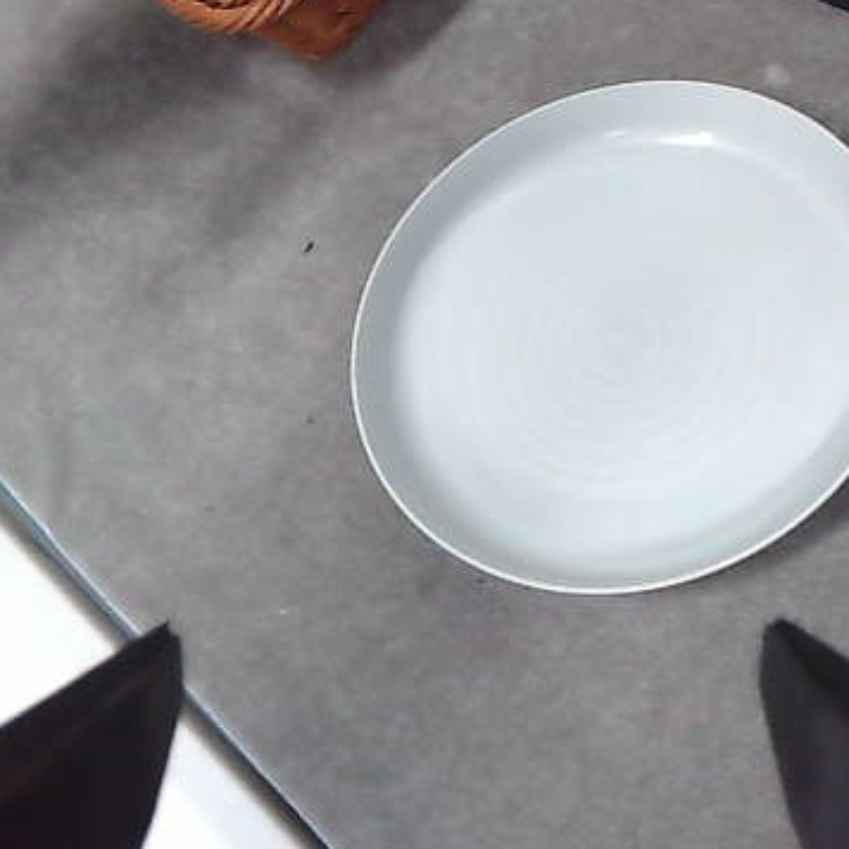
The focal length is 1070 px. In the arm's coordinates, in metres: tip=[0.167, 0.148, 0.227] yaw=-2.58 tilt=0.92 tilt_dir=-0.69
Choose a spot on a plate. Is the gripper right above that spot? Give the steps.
Plate: pixel (631, 334)
Where the gripper would land: (756, 845)
Gap right in the picture ≈ -0.020 m
Gap up in the picture ≈ 0.159 m
Picture right, in the arm's axes = (cos(yaw), sin(yaw)) = (cos(-2.58), sin(-2.58)) = (-0.846, -0.533)
Picture up, in the arm's axes = (-sin(yaw), cos(yaw)) = (0.533, -0.846)
Move = gap right * picture right + gap up * picture up = -0.020 * (-0.846, -0.533) + 0.159 * (0.533, -0.846) = (0.102, -0.124) m
New position = tip + move = (0.167, 0.148) + (0.102, -0.124) = (0.269, 0.024) m
Distance to move = sqrt(0.102^2 + (-0.124)^2) = 0.161 m
Lined up (within 0.02 m)? 0.161 >= 0.02, so no
